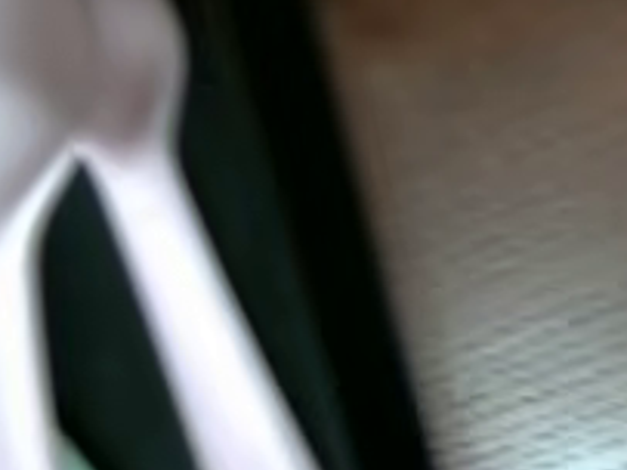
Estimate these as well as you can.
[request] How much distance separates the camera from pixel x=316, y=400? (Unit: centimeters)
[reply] It's about 17.7 centimeters away.
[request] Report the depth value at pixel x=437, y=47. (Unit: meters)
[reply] 0.167 meters or so.
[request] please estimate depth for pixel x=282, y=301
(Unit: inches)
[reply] 6.8 inches from the camera.
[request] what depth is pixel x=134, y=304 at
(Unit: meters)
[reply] 0.173 meters, roughly.
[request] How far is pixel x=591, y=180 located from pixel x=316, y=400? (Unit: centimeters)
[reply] Roughly 6.1 centimeters in a straight line.
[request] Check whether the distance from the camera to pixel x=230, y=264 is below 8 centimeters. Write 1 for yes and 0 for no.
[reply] 0
